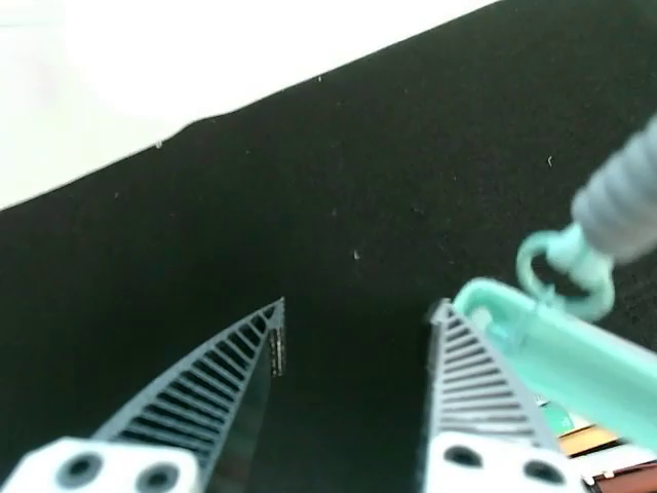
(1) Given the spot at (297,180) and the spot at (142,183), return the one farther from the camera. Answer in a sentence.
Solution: Given the spot at (297,180) and the spot at (142,183), the farther one from the lens is the spot at (142,183).
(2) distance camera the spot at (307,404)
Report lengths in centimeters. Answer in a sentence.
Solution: From where the picture was taken, the spot at (307,404) is about 33.2 cm away.
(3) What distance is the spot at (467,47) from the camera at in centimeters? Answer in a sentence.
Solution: As far as I can tell, the spot at (467,47) is 40.1 cm from the camera.
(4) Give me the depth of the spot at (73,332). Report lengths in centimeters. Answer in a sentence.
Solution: The distance between the camera and the spot at (73,332) comes out to 43.0 cm.
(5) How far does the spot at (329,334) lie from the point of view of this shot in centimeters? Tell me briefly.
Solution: The depth at the spot at (329,334) is 34.5 cm.
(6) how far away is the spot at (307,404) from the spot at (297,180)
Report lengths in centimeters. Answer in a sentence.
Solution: distance from the spot at (297,180) to the spot at (307,404) is roughly 18.8 cm
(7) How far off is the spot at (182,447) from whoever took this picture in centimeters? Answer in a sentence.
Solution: Along the camera's viewing axis, the spot at (182,447) is 8.4 cm out.
